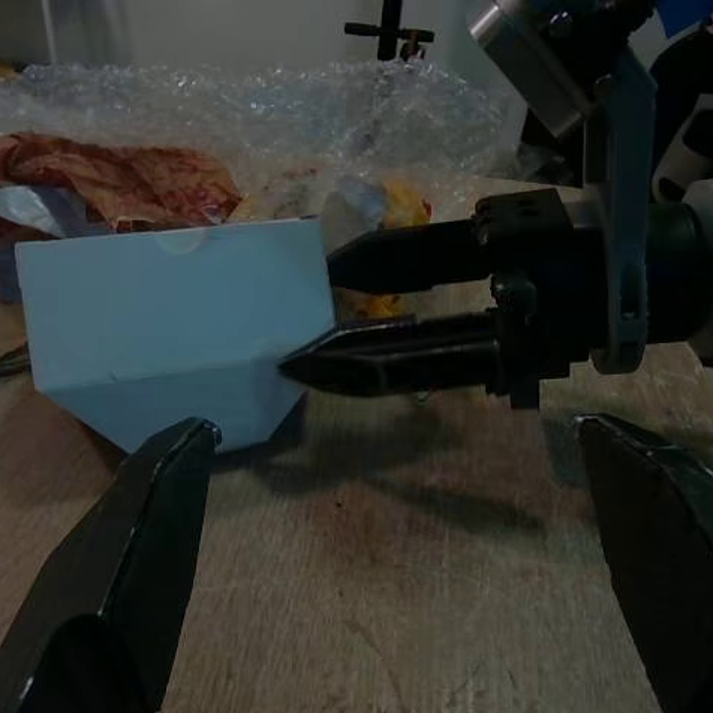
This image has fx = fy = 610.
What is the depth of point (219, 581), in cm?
18.2
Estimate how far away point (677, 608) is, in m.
0.08
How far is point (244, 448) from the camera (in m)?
0.23
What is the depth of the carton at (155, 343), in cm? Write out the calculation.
True span ≈ 9.5 cm
Endpoints: (30, 355), (332, 328)
Span in pixels = sqrt((332 - 30)^2 + (355 - 328)^2) = 303 px
Depth = focal length * true span / span in pixels = 610 * 9.5 / 303 = 19.1 cm
